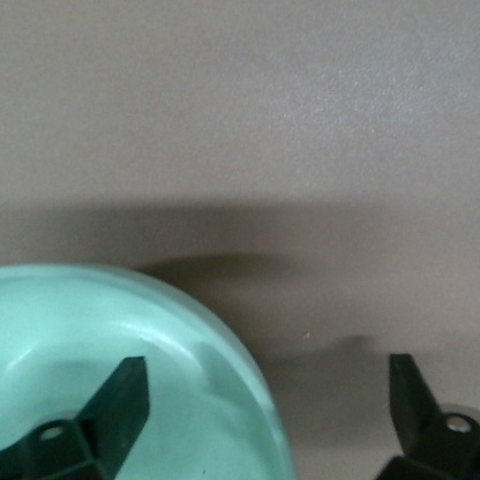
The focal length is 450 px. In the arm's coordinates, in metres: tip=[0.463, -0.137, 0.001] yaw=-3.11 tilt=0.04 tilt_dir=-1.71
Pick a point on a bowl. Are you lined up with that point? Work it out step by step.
Bowl: pixel (42, 353)
Going straight down, the gripper lands at: (268, 367)
Error right in the picture ≈ -0.081 m
Error up in the picture ≈ 0.008 m
Picture right, in the arm's axes = (cos(yaw), sin(yaw)) = (cos(-3.11), sin(-3.11)) = (-1.000, -0.032)
Picture up, in the arm's axes = (-sin(yaw), cos(yaw)) = (0.032, -1.000)
Move = error right × picture right + error up × picture up = -0.081 × (-1.000, -0.032) + 0.008 × (0.032, -1.000) = (0.081, -0.005) m
Goal = tip + move = (0.463, -0.137) + (0.081, -0.005) = (0.544, -0.142) m
Distance to move = √(0.081² + (-0.005)²) = 0.081 m
Lined up (within 0.02 m)? 0.081 ≥ 0.02, so no
